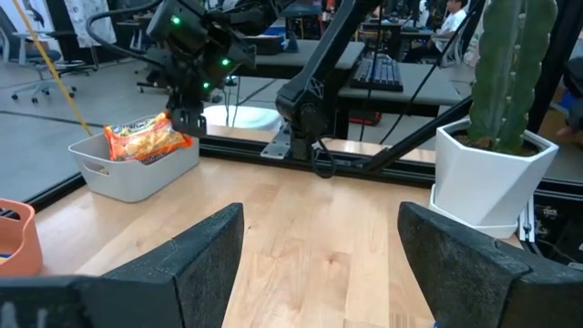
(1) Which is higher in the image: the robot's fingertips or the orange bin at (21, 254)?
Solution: the robot's fingertips
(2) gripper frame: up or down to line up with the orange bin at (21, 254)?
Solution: down
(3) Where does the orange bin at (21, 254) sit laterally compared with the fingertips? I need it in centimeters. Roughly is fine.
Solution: 31 centimeters to the left
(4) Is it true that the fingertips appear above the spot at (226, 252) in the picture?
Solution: yes
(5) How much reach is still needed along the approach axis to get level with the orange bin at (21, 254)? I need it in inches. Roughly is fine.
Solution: 7 inches
